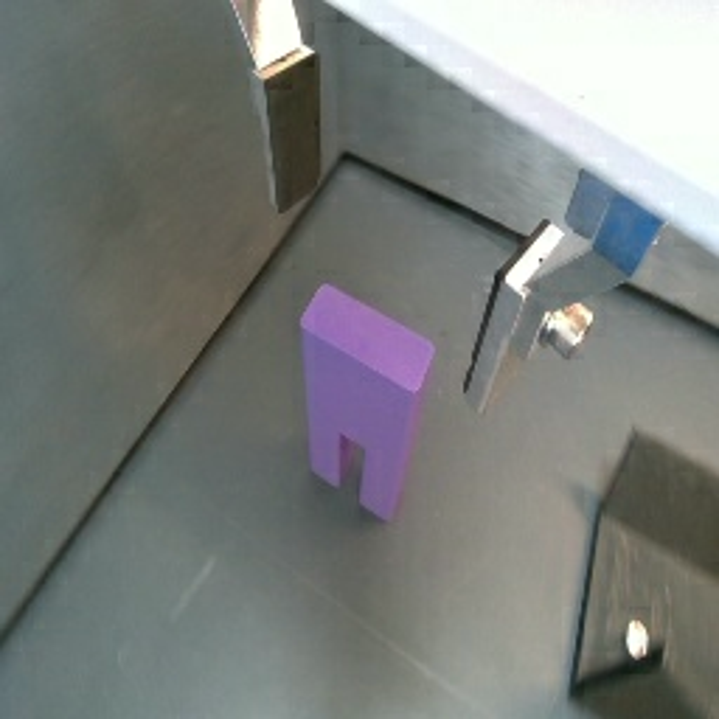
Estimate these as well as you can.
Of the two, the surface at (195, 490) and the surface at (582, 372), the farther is the surface at (582, 372).
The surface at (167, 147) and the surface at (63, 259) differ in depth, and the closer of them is the surface at (63, 259).
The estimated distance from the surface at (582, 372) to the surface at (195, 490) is 25.7 cm.
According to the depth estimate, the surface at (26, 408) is 22.0 cm from the camera.
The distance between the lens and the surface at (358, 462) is 26.4 cm.
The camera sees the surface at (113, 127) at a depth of 25.5 cm.
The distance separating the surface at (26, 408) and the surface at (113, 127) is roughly 12.8 cm.
